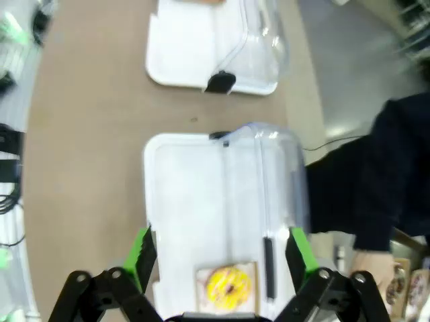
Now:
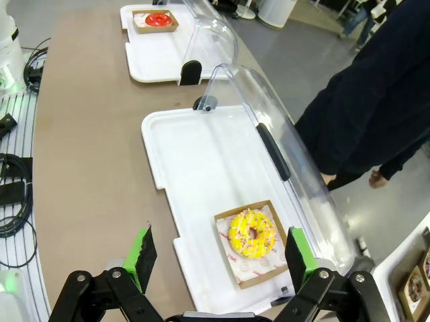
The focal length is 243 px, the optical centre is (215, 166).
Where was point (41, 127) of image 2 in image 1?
[34, 121]
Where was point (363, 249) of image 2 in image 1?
[339, 257]
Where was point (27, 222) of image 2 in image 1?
[18, 205]
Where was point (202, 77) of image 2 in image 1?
[233, 89]
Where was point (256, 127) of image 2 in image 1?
[263, 239]
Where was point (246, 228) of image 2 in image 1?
[224, 286]
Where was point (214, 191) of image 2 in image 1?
[206, 238]
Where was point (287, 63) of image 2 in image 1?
[335, 44]
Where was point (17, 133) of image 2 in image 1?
[15, 97]
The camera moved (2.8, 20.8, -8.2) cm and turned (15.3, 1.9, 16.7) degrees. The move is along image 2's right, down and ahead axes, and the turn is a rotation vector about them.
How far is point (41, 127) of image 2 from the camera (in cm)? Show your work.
Same point in image 1: (34, 121)
Lens distortion: too large to triangulate
Depth by eye ~ 45.0 cm
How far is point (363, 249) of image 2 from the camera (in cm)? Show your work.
Same point in image 1: (339, 257)
Lens distortion: too large to triangulate
Depth by eye ~ 161.5 cm
